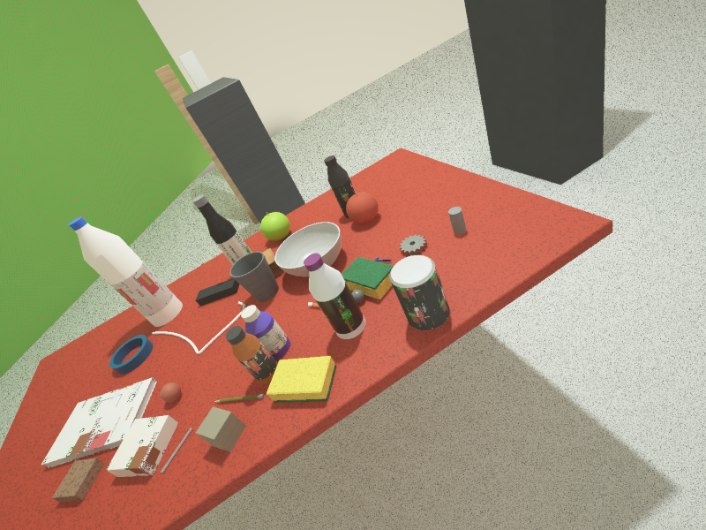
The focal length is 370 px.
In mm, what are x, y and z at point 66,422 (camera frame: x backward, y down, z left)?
(-773, 331, 601)

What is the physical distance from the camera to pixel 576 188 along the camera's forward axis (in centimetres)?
178.1

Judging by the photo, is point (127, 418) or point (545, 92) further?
point (545, 92)

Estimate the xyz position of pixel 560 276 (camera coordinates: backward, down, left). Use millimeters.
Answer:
(-1427, 46, -805)

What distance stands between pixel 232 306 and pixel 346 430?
0.669 m

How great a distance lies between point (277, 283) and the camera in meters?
0.899

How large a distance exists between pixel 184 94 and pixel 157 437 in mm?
2334

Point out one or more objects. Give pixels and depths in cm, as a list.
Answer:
- bottle [266,331]: 66.2 cm
- pen [240,398]: 65.0 cm
- block [221,428]: 56.7 cm
- box [78,480]: 63.0 cm

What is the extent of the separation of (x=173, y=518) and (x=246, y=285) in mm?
431

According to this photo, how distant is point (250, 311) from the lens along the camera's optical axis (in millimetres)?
657

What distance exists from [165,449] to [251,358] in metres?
0.221

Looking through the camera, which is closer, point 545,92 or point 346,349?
point 346,349

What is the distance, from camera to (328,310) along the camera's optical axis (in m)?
0.625

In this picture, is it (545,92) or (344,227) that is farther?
(545,92)

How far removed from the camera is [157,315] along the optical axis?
0.935 m

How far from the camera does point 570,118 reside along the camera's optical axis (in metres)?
1.677

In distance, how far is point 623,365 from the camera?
1100 mm

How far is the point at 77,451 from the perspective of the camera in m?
0.694
